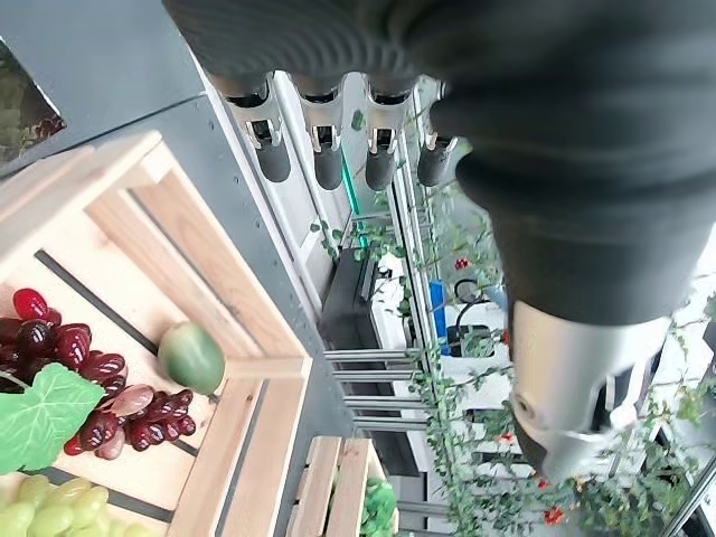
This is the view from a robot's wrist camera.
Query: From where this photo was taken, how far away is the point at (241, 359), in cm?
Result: 55.2 cm
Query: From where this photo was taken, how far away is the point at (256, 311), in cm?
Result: 46.3 cm
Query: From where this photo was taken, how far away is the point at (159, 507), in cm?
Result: 41.5 cm
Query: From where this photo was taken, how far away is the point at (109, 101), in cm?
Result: 41.8 cm
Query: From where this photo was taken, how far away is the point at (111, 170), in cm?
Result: 25.4 cm
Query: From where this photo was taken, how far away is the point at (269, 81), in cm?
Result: 11.1 cm
